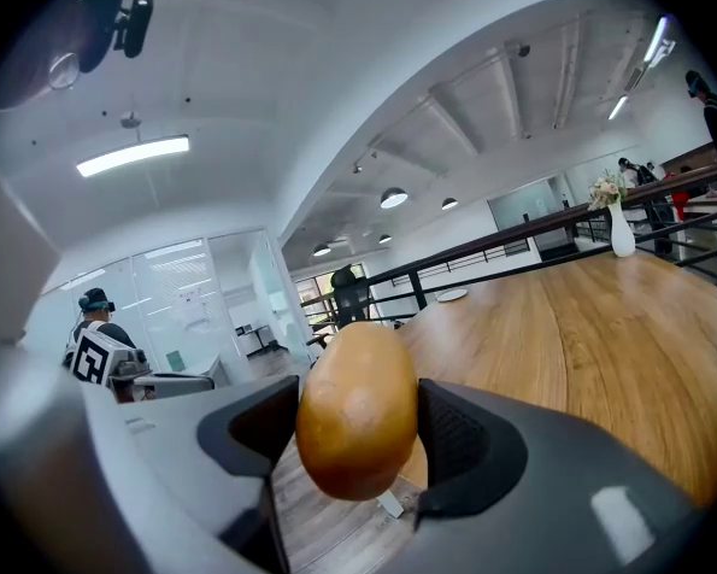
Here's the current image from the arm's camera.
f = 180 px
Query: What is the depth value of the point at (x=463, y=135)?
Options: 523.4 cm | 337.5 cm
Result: 337.5 cm
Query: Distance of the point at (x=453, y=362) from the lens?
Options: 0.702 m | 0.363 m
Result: 0.363 m
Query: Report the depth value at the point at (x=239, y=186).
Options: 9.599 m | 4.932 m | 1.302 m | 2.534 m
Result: 2.534 m
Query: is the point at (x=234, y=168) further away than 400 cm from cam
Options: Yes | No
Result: No
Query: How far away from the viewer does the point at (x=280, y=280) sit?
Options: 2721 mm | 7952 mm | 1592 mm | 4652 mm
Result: 2721 mm
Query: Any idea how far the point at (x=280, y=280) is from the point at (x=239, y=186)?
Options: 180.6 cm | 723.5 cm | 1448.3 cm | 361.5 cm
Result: 180.6 cm
